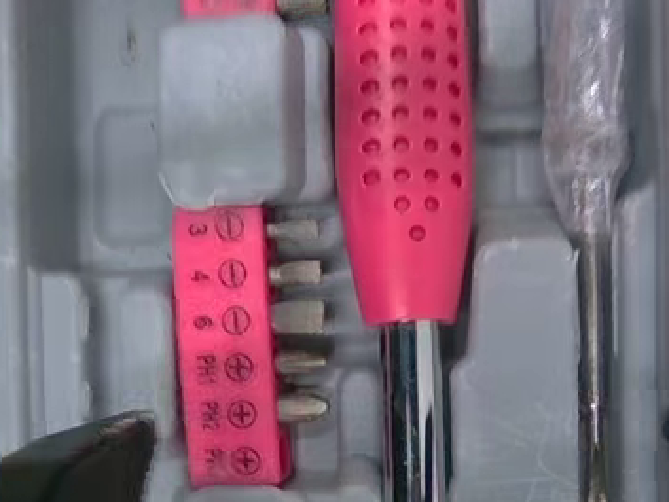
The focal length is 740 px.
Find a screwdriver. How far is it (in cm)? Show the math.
Pixel: (400, 10)
Endpoints: (354, 282), (460, 279)
Size in pixels = sqrt((460 - 354)^2 + (282 - 279)^2) = 106 px
Real size: about 1.7 cm
Distance = focal length * real size / size in pixels = 740 * 1.7 / 106 = 11.9 cm
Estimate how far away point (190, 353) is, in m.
0.12
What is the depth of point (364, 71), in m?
0.12
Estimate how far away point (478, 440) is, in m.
0.12
